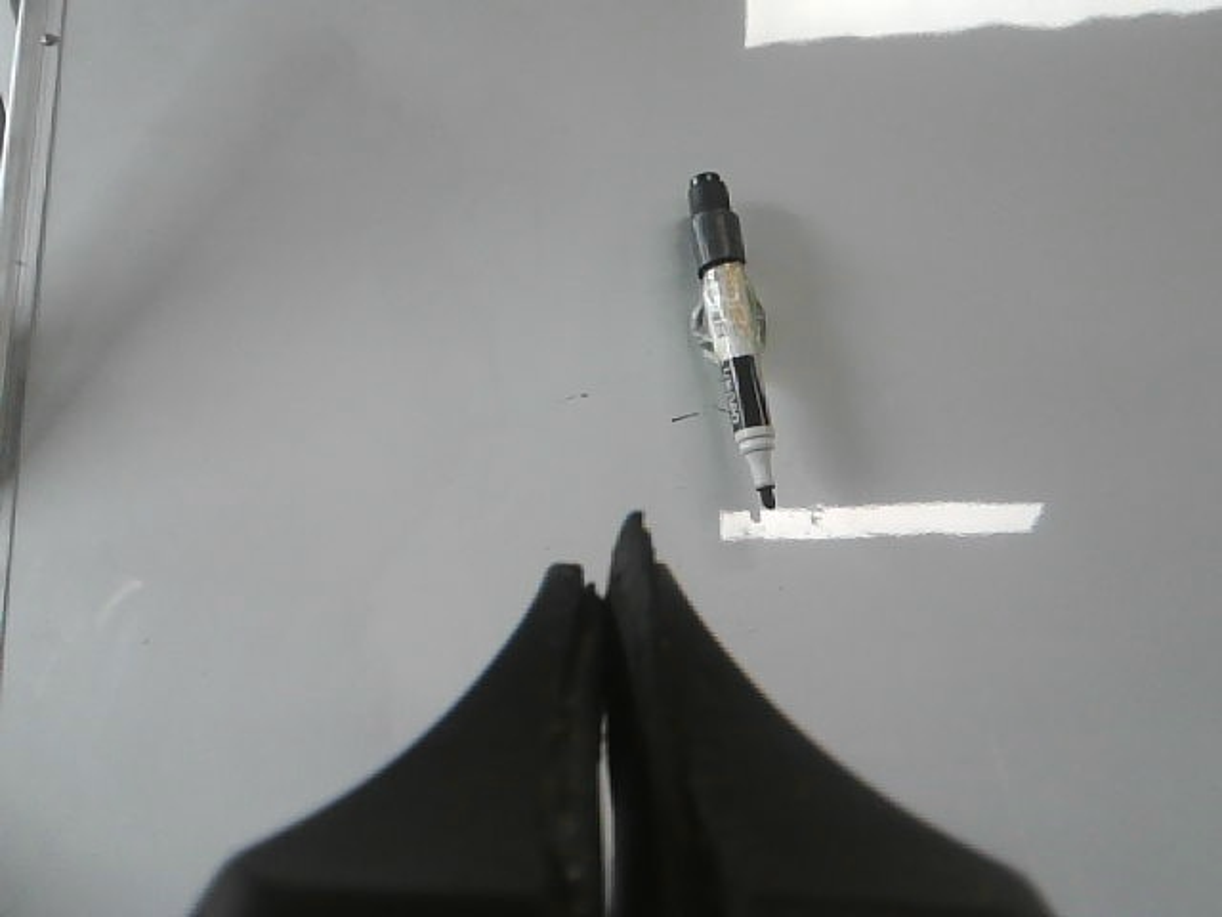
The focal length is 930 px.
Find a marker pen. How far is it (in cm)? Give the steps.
Location: (728, 319)
Endpoints: (715, 173), (739, 449)
Apparent size = sqrt((739 - 715)^2 + (449 - 173)^2) = 277 px
Actual size: about 11.3 cm
Distance from the camera = focal length * actual size / apparent size = 930 * 11.3 / 277 = 37.9 cm
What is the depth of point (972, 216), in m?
0.39
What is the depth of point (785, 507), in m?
0.37
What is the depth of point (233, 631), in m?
0.37
